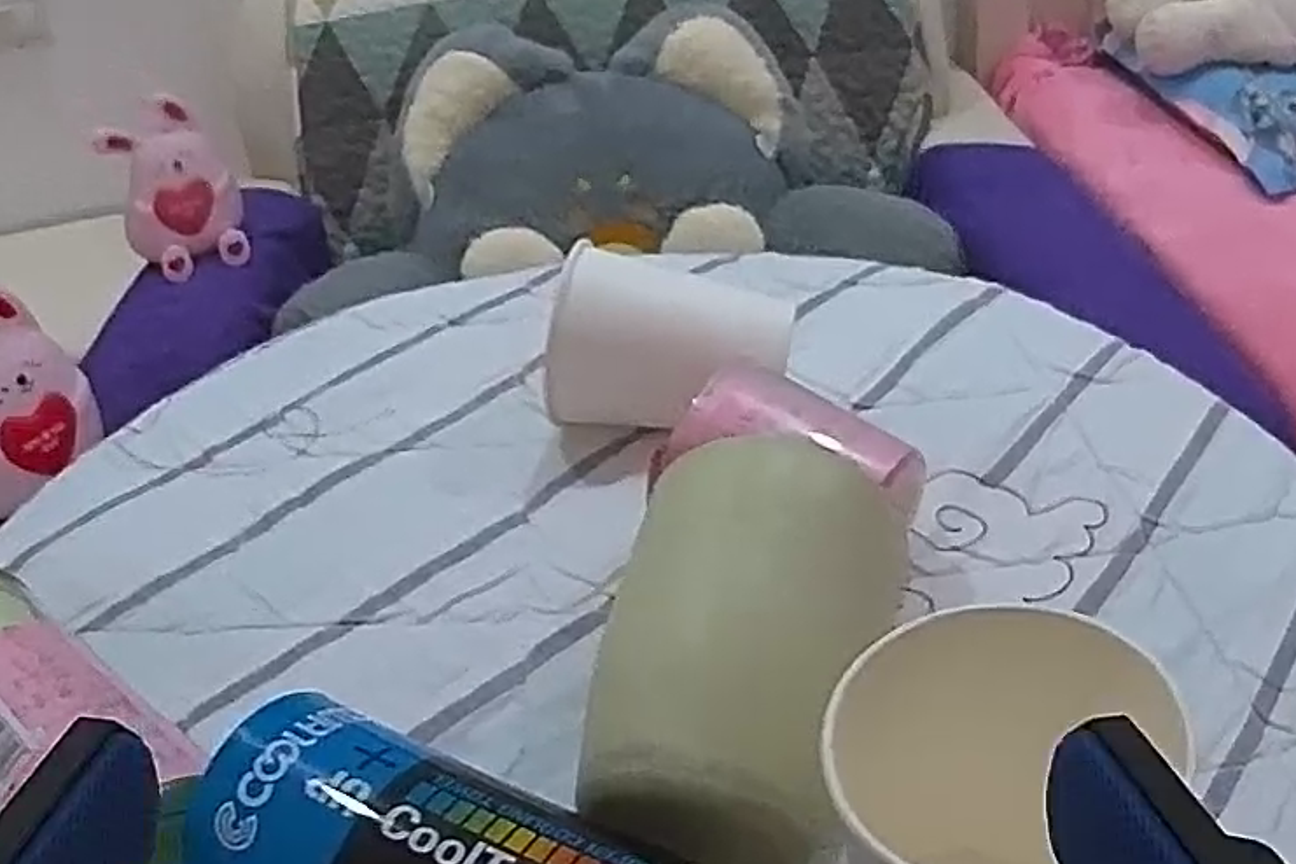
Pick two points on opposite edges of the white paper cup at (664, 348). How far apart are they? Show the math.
Real span ≈ 8.4 cm
Edge pixels: (550, 329), (784, 368)
Span in pixels = √((784 - 550)² + (368 - 329)²) = 237 px
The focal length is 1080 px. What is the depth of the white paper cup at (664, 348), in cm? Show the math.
Distance from the camera = focal length × real span / span in pixels = 1080 × 8.4 / 237 = 38.3 cm
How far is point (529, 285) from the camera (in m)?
0.53
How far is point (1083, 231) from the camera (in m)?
0.82
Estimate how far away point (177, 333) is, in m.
0.82
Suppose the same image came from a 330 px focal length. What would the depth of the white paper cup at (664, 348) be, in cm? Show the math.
Distance from the camera = focal length × real span / span in pixels = 330 × 8.4 / 237 = 11.7 cm
